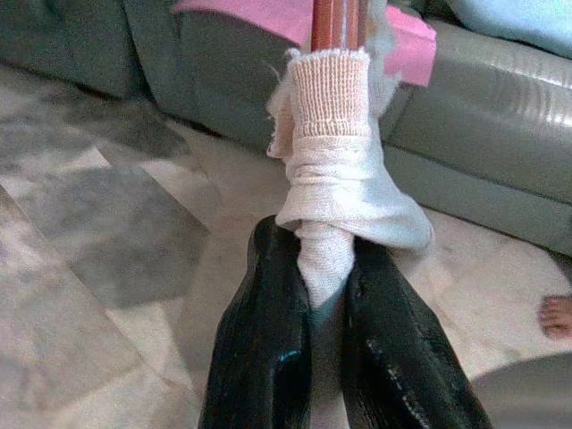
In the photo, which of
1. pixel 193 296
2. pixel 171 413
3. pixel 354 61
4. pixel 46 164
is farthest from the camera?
pixel 46 164

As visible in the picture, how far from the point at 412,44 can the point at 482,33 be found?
30.7 cm

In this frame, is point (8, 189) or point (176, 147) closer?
point (8, 189)

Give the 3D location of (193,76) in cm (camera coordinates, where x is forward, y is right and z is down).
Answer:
(95.4, -25.4, -36.4)

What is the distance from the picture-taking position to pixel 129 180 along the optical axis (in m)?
0.975

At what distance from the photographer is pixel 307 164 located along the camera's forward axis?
0.071 metres

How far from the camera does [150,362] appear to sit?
71.2 cm

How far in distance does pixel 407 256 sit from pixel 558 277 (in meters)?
1.205

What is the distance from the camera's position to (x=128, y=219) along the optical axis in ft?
2.970

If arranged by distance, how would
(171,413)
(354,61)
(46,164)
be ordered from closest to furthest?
(354,61) < (171,413) < (46,164)

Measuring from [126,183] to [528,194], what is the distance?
40.70 inches

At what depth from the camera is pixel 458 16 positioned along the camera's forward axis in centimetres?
98.1

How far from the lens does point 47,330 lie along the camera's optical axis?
0.717 metres

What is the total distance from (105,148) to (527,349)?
123.2cm

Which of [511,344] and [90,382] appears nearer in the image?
[90,382]

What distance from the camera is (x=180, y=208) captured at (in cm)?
94.8

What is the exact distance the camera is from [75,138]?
103.7 cm

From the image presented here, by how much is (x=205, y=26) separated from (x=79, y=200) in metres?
0.532

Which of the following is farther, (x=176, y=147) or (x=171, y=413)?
(x=176, y=147)

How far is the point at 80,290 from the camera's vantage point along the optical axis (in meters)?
0.778

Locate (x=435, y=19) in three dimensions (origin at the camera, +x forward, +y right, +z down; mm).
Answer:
(1008, 413, -547)

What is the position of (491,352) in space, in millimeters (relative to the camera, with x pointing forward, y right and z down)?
(850, 480, 330)

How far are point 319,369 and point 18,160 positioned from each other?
1164 mm
